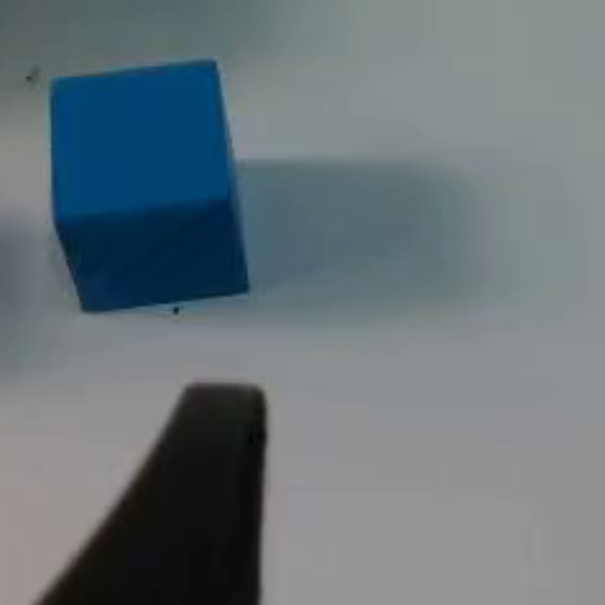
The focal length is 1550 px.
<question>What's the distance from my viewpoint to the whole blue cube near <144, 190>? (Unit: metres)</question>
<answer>approx. 0.425 m</answer>
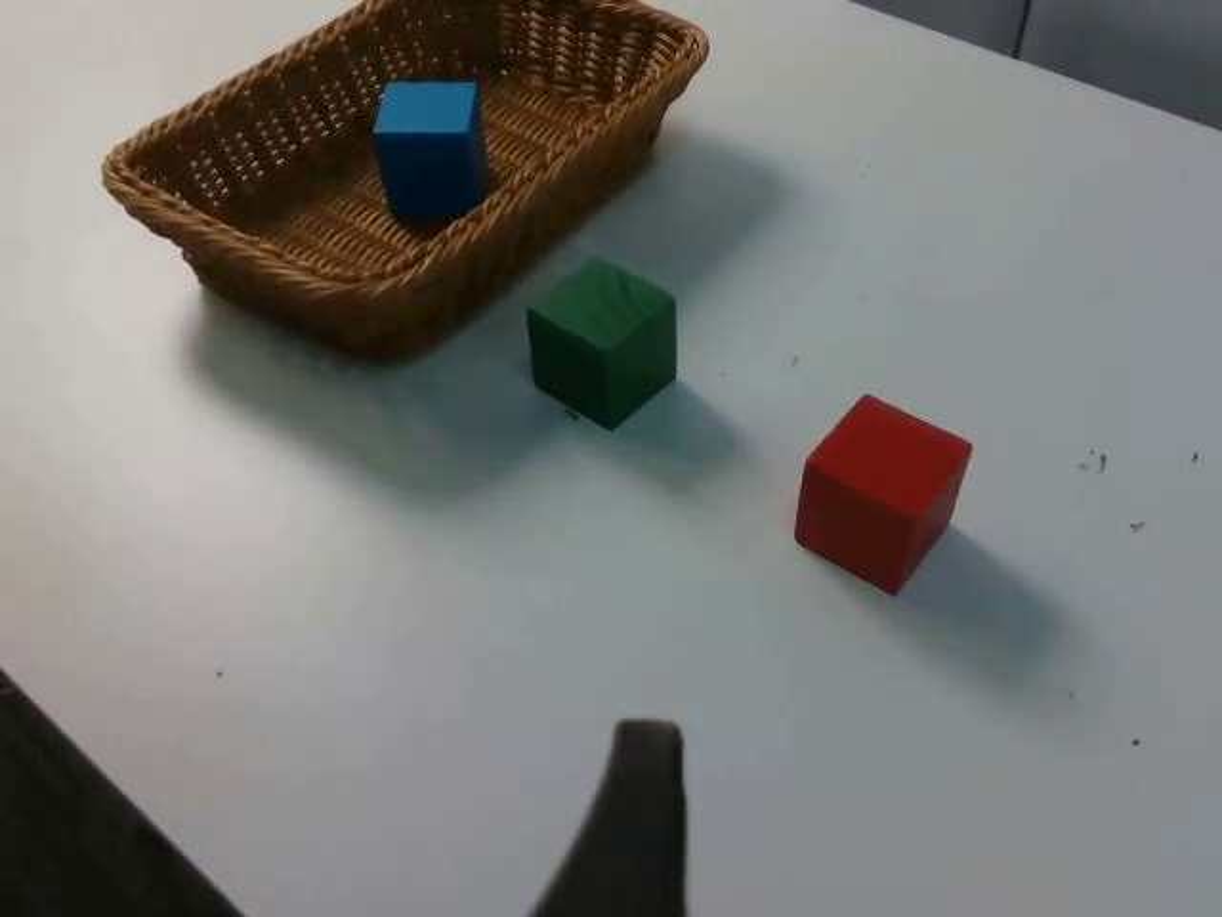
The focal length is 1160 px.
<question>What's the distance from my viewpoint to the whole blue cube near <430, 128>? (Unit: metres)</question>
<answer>approx. 0.598 m</answer>
